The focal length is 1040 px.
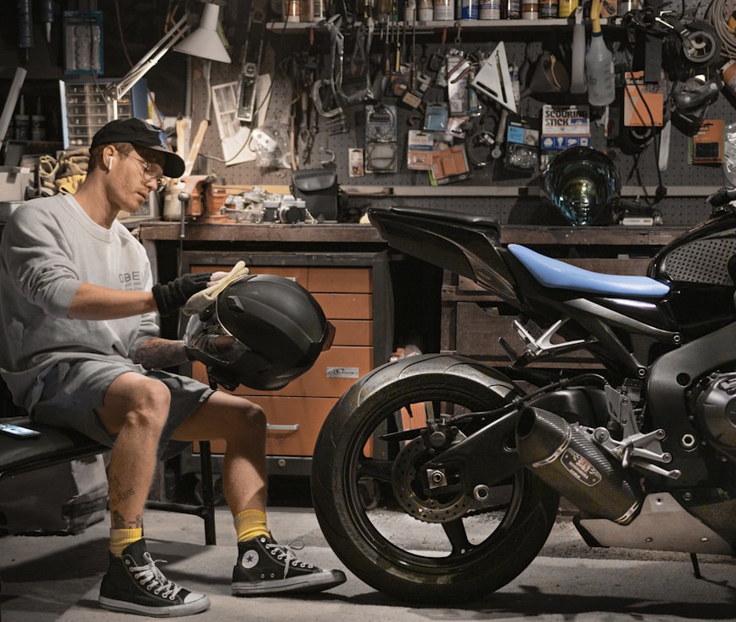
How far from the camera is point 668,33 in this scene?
4.12 m

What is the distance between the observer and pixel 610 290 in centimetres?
246

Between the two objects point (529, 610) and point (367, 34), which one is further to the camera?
point (367, 34)

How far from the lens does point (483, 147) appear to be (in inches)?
170

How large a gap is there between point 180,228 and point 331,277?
54cm

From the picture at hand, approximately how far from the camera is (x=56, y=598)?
2.73 m

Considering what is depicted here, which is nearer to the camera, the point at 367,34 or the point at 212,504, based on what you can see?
the point at 212,504

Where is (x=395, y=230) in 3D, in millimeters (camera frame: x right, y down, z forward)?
(68, -198, 2544)

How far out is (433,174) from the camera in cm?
433

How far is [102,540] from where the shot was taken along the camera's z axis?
329 centimetres

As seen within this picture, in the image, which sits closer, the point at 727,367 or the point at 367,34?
the point at 727,367

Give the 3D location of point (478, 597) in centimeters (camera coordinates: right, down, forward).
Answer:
(28, 71, 258)

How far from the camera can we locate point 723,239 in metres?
2.46

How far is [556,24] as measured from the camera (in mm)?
4104

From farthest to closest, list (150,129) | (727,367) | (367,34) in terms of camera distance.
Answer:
1. (367,34)
2. (150,129)
3. (727,367)

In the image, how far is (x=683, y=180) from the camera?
4.23m

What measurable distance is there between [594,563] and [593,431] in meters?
0.78

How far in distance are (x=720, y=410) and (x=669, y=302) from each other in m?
0.30

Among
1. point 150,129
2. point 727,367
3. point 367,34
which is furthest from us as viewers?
point 367,34

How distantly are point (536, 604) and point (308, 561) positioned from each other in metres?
0.73

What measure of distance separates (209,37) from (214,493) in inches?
70.4

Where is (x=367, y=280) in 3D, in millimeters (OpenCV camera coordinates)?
(-3, -106, 3573)

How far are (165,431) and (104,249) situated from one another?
0.52 m
